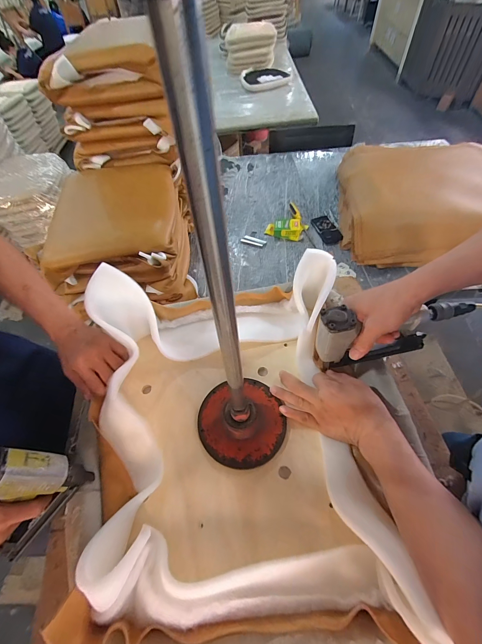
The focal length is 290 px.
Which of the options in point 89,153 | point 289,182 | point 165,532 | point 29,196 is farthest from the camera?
point 29,196

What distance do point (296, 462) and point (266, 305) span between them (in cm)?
29.6

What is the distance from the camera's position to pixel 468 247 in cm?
36.6

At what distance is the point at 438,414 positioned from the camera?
4.245 ft

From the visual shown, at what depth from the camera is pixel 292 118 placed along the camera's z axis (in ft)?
7.583

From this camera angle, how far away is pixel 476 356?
1.808 m

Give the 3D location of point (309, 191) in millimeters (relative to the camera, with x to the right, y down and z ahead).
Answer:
(336, -645, 1433)

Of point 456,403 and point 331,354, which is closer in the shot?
point 331,354

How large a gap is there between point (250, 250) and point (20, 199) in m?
1.466

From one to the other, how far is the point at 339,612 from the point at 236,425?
0.804ft

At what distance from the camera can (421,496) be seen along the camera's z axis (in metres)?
0.329

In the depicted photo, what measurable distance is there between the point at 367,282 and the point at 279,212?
0.532m

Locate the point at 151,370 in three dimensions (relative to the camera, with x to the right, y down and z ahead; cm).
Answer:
(-17.8, 9.5, 57.1)

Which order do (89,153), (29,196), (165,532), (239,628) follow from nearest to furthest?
1. (239,628)
2. (165,532)
3. (89,153)
4. (29,196)

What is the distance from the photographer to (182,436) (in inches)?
18.85

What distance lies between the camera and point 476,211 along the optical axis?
104.1 centimetres

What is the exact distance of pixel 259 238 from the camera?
127.1 centimetres

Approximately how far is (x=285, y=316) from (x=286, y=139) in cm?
153.3

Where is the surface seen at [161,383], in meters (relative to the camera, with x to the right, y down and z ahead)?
(-0.152, 0.116, 0.546)

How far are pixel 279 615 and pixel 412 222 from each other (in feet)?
3.820

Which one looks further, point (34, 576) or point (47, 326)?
point (34, 576)

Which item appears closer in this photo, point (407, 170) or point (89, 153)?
point (89, 153)

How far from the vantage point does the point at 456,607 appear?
0.260m
